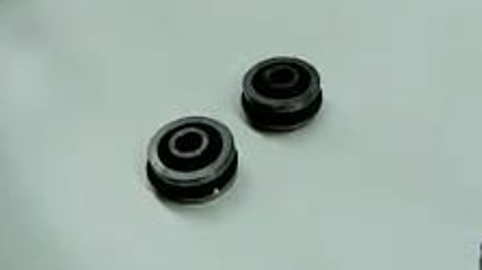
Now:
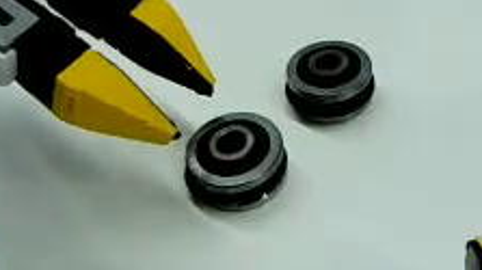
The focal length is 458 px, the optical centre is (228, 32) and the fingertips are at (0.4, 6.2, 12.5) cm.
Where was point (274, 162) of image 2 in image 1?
[225, 162]
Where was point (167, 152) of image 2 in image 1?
[129, 147]
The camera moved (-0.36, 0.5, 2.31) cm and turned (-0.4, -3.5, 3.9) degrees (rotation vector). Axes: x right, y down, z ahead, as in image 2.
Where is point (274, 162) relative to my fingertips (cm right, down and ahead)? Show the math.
Match in image 1: (225, 162)
Lens distortion: too large to triangulate
Depth by eye ≈ 17.4 cm
Right of the camera ≈ 1.8 cm
Down from the camera ≈ 5.1 cm
Offset = (right, down, depth) - fingertips = (1.8, 5.1, 17.4) - (0.4, 6.2, 12.5) = (1.4, -1.1, 4.9) cm
Would the fingertips close on that exact spot? no
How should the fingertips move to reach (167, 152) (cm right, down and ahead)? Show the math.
Match in image 1: (129, 147)
Lens distortion: small
With the camera's turn undone = (129, 147) rotated by (0.4, 3.5, -3.9) degrees = (166, 148)
Shift in y = 148 - 152 = -4 px, too small to triangulate
Depth by eye ≈ 21.3 cm
Right of the camera ≈ -2.9 cm
Down from the camera ≈ 5.8 cm
Offset = (right, down, depth) - fingertips = (-2.9, 5.8, 21.3) - (0.4, 6.2, 12.5) = (-3.3, -0.4, 8.8) cm
Would the fingertips close on that exact spot? no
